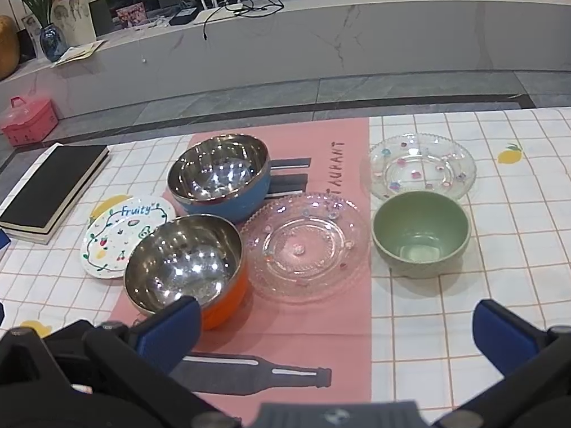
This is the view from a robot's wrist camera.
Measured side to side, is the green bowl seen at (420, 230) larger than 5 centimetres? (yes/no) yes
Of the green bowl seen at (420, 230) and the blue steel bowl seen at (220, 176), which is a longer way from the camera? the blue steel bowl
